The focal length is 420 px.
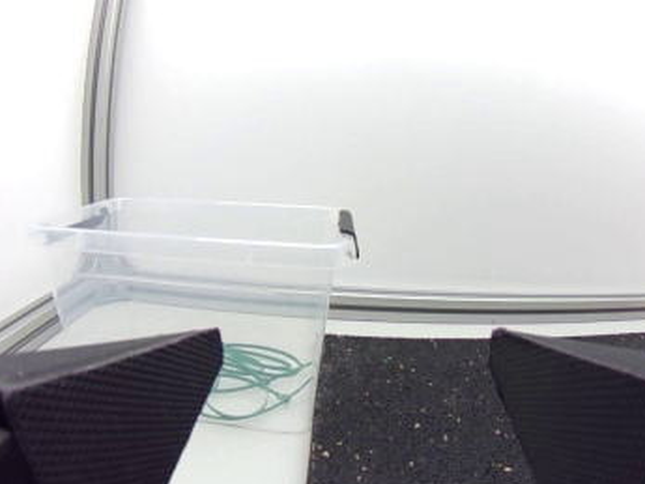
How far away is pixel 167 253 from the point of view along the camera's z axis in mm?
290

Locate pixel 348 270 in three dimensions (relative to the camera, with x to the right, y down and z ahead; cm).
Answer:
(3.9, 4.3, 64.0)

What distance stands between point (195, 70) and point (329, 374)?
0.468m

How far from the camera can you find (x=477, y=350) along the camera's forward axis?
0.481 metres

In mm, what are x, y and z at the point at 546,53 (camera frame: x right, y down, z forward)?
(346, -295, 547)

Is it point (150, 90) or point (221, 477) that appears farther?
point (150, 90)

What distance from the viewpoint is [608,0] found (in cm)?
51.2

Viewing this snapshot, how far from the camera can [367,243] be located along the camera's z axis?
0.629m

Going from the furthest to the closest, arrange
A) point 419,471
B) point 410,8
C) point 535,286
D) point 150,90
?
point 535,286 > point 150,90 > point 410,8 > point 419,471

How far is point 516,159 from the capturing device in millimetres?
589

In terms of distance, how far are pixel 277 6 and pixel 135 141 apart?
11.77 inches

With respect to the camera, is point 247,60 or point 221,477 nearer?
point 221,477

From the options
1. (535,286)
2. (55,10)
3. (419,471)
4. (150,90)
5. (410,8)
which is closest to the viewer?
(419,471)

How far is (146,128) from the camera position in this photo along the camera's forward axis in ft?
1.981

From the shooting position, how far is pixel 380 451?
0.308 meters

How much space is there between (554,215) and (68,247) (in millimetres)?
654

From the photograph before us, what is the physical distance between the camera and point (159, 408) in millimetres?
68

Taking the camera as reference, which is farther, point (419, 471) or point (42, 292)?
point (42, 292)

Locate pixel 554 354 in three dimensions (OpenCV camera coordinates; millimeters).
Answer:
(38, 19, 61)

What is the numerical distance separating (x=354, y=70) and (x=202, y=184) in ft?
0.919

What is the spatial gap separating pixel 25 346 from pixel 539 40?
82.7cm

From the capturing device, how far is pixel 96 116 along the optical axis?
0.559 m

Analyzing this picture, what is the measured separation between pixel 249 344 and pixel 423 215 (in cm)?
38.0
